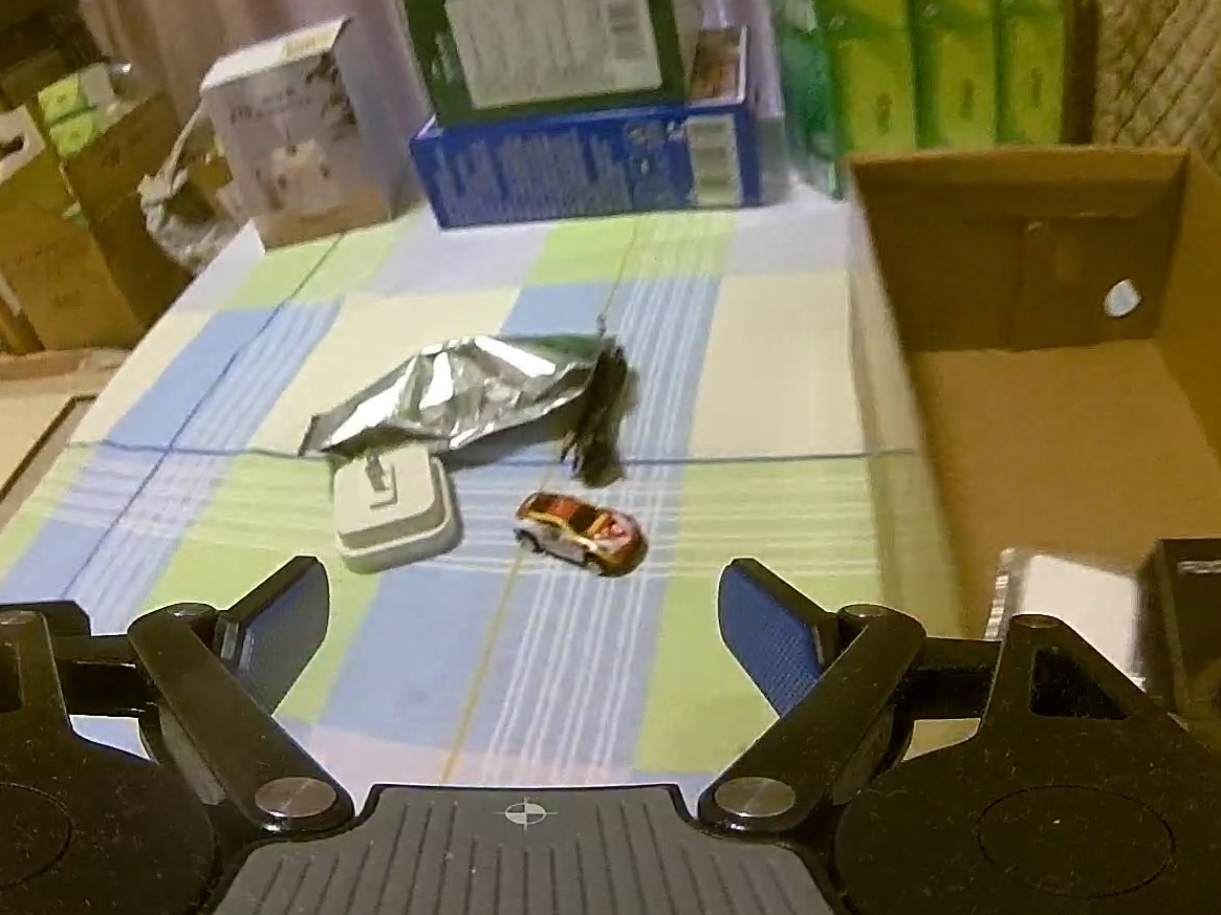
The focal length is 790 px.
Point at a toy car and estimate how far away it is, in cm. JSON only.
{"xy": [598, 540], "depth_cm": 36.3}
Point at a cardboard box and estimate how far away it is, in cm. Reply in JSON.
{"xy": [1093, 361], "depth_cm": 37.4}
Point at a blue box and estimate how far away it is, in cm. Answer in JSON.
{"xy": [662, 157], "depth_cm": 58.2}
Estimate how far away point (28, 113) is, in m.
1.400
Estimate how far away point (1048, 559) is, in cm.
24.8
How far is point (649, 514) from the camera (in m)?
0.388
